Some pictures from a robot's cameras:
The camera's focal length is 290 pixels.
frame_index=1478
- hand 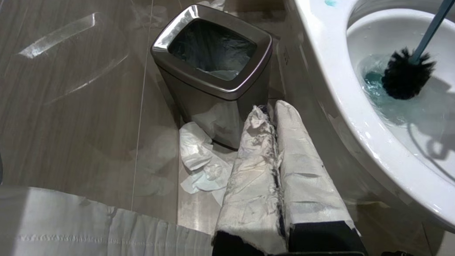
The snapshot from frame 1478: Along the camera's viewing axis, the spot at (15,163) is 0.240 meters out.
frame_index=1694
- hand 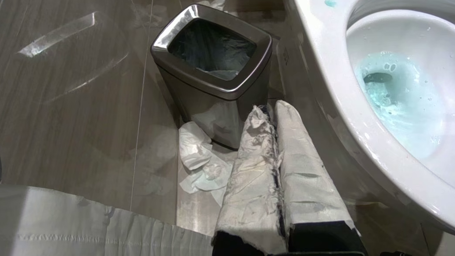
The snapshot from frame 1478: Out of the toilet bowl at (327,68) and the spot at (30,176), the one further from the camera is the toilet bowl at (327,68).
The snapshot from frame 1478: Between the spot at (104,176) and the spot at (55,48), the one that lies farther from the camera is the spot at (104,176).
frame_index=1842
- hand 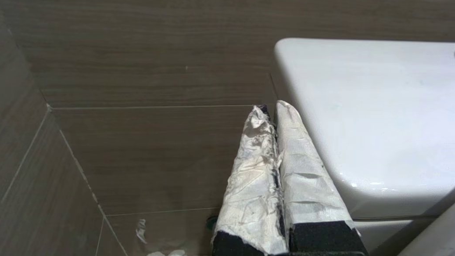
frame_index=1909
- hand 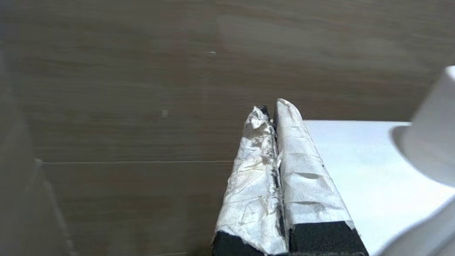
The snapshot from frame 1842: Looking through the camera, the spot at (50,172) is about 0.437 meters away.
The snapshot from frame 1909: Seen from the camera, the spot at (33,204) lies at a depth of 0.454 meters.
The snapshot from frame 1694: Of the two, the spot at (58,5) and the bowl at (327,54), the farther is the bowl at (327,54).
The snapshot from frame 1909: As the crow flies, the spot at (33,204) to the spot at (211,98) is 0.322 meters.
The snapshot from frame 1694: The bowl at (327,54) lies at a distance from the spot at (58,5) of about 0.343 meters.
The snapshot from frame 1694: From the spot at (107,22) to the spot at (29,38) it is 0.182 meters.
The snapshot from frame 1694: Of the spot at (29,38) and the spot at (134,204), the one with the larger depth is the spot at (134,204).
